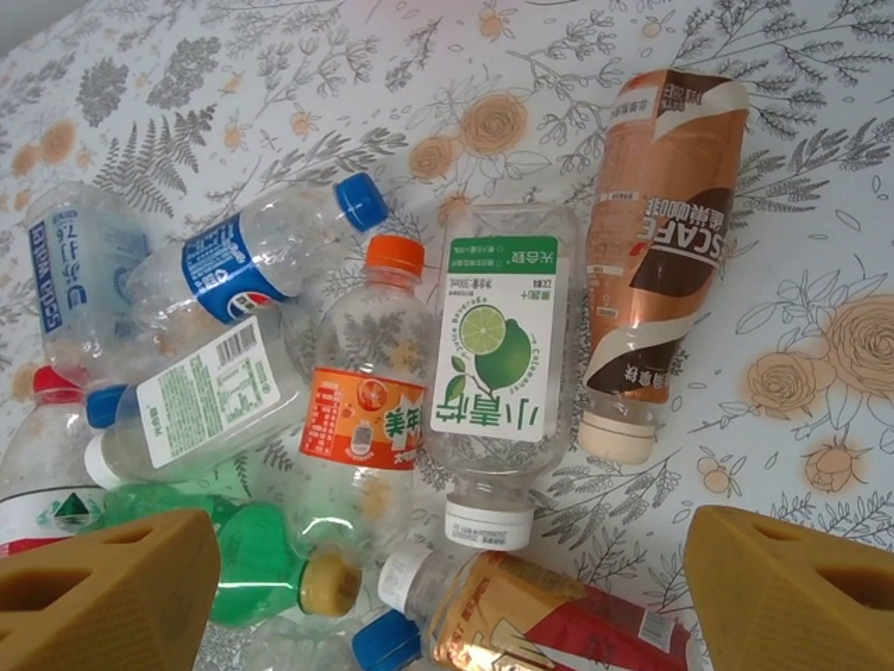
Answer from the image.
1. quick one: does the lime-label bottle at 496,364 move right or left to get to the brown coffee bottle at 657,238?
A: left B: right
B
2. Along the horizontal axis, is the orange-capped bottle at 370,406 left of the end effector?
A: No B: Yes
B
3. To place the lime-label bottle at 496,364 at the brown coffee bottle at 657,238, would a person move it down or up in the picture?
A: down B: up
B
